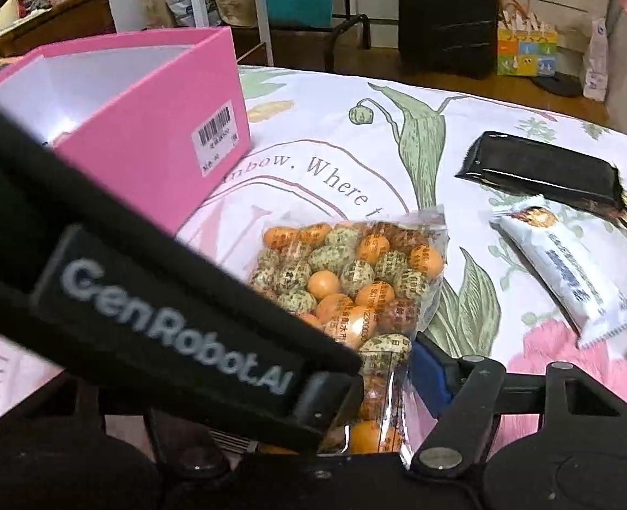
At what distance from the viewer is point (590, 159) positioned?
25.0 cm

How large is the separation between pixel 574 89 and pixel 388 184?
4.843ft

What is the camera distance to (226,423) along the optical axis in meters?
0.05

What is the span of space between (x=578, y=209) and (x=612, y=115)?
132.7 cm

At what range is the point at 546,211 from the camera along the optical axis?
0.710ft

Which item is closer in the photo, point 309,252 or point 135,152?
point 309,252

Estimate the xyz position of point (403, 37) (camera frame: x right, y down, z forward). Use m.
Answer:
(0.327, -0.790, 1.296)

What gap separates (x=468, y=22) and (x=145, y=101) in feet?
4.41

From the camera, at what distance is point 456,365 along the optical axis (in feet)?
0.35

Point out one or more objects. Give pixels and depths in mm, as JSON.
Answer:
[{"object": "open pink box", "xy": [151, 133], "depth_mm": 220}, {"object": "white bar", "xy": [565, 269], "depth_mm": 189}, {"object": "black packet", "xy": [538, 174], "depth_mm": 248}]

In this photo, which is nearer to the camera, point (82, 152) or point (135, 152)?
point (82, 152)

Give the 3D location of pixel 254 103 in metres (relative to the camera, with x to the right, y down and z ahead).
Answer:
(-0.060, -0.152, 0.384)

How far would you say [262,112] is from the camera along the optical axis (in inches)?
14.52

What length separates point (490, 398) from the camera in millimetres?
75

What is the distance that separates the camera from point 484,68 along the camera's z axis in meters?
1.27

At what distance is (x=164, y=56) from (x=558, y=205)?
32.7cm

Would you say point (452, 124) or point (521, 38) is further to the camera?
point (521, 38)

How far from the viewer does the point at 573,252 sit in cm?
19.2
